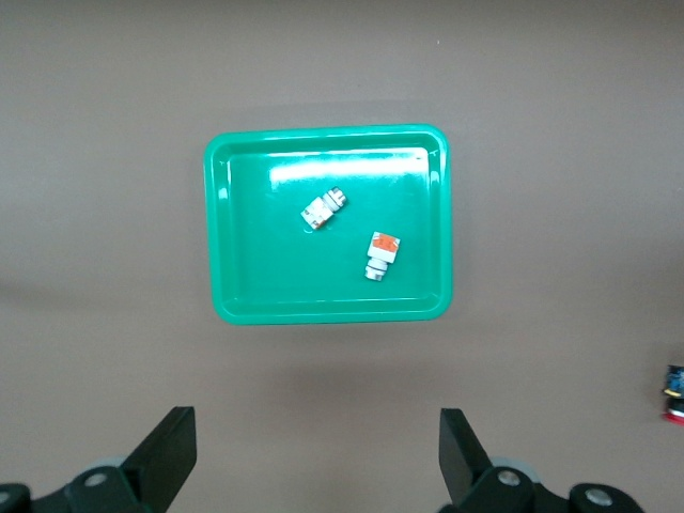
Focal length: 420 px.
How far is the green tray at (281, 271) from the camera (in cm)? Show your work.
Real span ≈ 32.9 cm
Opposite edges: (208, 229), (450, 221)
Span in pixels = sqrt((450 - 208)^2 + (229 - 221)^2) = 242 px
Distance = focal length * real span / span in pixels = 420 * 32.9 / 242 = 57.1 cm
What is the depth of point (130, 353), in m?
0.620
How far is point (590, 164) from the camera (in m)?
0.568
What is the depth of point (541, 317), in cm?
58.9
